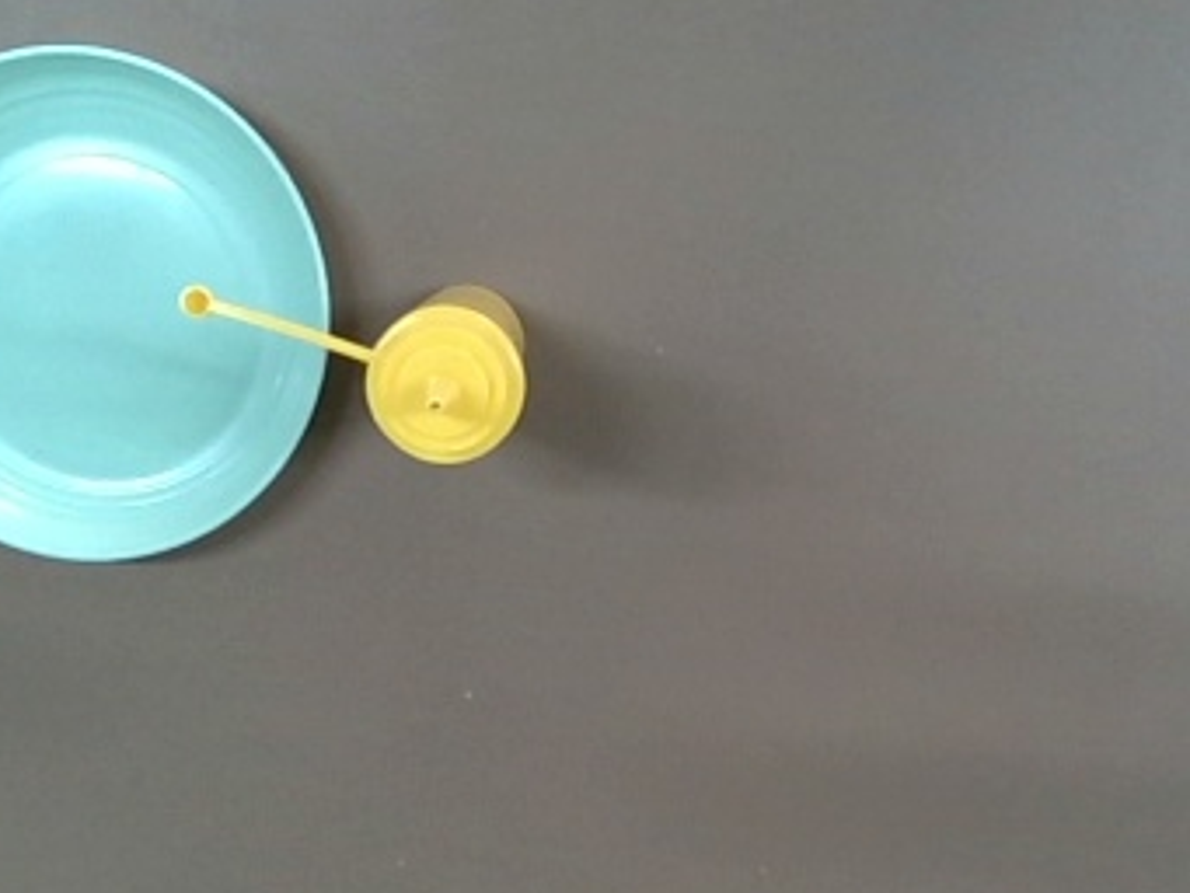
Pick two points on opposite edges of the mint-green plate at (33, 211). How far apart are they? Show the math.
True span ≈ 20.0 cm
Opposite edges: (78, 47), (78, 559)
Apparent span = 559 − 47 = 512 px
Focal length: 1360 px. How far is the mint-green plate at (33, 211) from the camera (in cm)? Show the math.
Depth = focal length × true span ÷ apparent span = 1360 × 20.0 ÷ 512 = 53.1 cm
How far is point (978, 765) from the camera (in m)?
0.571
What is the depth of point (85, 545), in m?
0.546
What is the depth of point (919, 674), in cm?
56.4
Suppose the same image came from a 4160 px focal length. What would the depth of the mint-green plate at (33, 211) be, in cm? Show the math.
Depth = focal length × true span ÷ apparent span = 4160 × 20.0 ÷ 512 = 162.5 cm
